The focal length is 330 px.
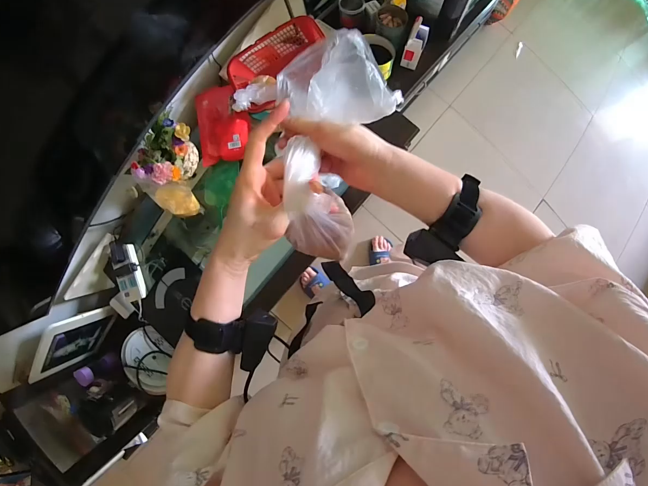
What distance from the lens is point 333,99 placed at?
13.05 inches

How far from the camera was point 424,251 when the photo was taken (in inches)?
13.49

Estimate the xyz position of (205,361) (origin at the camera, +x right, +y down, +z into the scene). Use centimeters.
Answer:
(-12.5, 12.7, 32.3)

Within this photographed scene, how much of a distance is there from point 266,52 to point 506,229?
81.1 centimetres

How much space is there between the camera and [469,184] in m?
0.34

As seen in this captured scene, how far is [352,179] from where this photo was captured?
379 millimetres

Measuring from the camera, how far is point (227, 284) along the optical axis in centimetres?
33.0

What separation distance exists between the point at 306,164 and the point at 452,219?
16.2 centimetres

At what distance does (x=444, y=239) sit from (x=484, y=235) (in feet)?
0.15

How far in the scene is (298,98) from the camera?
356mm

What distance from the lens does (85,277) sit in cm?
91.4

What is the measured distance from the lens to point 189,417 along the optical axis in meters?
0.29

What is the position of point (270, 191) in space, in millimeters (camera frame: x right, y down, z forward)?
(-56, -54, 341)

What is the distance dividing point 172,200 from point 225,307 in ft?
1.96

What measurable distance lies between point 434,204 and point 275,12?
2.659ft

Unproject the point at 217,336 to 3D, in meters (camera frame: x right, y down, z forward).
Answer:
(-0.111, 0.098, 0.326)

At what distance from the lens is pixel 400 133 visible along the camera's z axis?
1.01 meters
